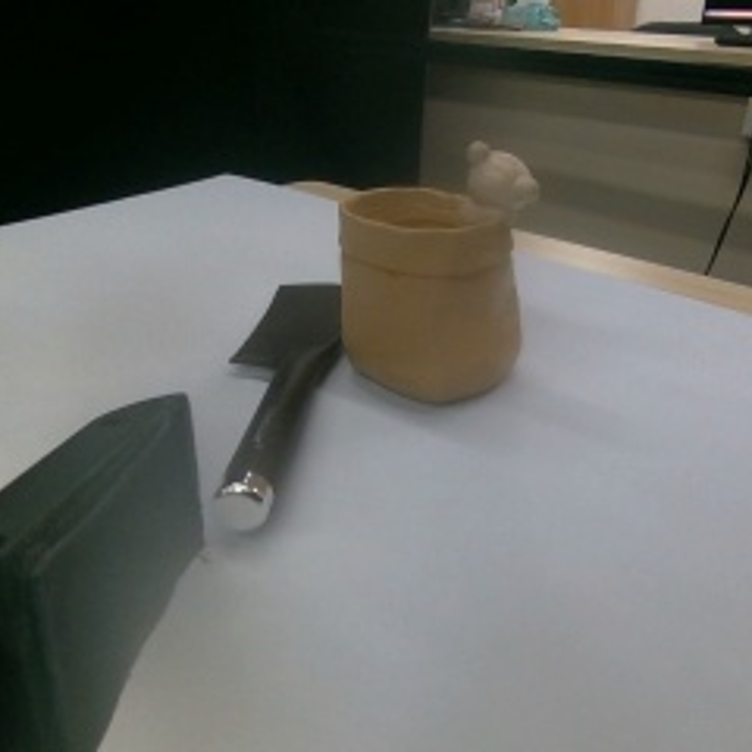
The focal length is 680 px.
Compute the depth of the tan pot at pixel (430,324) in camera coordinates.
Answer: The depth is 28.4 centimetres.
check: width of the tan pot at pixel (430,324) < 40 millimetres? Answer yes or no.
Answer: no
